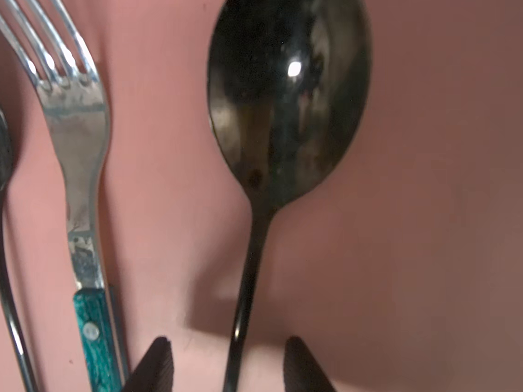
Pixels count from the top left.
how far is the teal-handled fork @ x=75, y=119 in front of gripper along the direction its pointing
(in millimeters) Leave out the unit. 37
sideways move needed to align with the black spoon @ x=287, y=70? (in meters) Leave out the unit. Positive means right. 0.014
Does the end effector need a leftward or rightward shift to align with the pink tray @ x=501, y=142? right
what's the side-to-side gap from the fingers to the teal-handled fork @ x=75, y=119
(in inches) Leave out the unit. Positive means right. -2.0
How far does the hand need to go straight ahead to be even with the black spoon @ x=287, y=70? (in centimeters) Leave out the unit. 1.3
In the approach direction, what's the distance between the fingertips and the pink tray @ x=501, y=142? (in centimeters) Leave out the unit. 0.9
